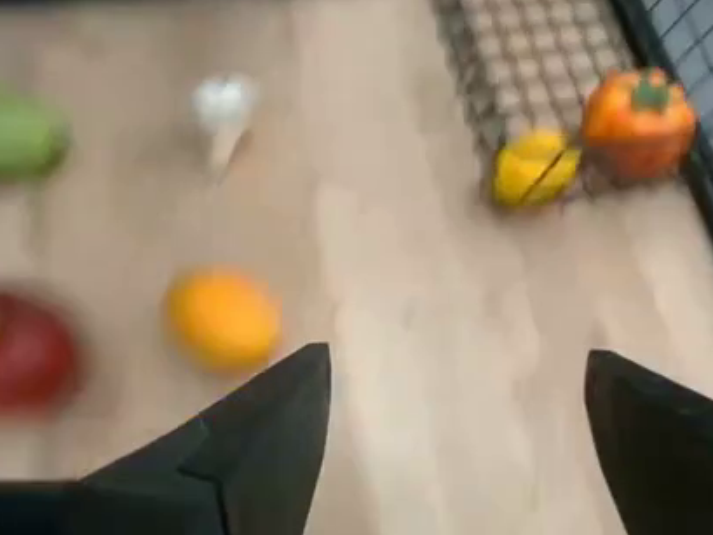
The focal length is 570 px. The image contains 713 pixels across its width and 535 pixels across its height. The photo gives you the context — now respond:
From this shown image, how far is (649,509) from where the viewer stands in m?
0.08

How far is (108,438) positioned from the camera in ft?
1.19

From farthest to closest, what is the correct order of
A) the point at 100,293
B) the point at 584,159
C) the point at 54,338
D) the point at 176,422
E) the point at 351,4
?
the point at 351,4, the point at 584,159, the point at 100,293, the point at 176,422, the point at 54,338

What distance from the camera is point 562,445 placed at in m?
0.36

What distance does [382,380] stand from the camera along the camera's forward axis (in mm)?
376

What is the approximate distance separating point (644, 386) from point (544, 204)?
0.36m

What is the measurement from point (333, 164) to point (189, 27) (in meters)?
0.17

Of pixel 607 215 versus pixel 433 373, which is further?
pixel 607 215

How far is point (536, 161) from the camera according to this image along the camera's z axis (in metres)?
0.39

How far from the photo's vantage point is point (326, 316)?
39.2 cm

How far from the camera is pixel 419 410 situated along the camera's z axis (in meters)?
0.37

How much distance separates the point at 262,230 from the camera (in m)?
0.41

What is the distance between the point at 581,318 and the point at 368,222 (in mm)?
169

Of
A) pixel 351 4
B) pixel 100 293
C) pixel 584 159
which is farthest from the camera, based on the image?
pixel 351 4

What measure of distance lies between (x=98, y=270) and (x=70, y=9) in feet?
0.77

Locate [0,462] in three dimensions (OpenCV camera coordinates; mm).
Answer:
(-213, 118, 358)

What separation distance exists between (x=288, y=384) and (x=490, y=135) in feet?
1.30

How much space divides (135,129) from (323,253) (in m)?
0.17

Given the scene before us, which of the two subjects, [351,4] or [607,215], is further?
[351,4]

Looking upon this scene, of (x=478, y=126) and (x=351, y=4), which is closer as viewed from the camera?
(x=478, y=126)

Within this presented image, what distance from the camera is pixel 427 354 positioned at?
15.07 inches

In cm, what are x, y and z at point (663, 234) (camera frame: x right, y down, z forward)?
(23.8, -2.6, 41.6)

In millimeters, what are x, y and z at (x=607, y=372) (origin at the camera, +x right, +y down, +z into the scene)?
(43, 18, 93)
